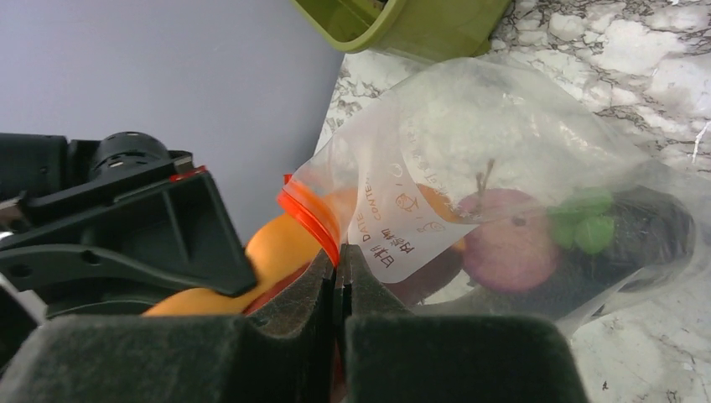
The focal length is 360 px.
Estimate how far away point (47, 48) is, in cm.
48.9
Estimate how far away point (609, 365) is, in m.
0.315
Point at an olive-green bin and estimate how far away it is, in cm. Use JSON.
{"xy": [422, 29], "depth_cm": 35.1}
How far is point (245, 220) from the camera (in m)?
0.794
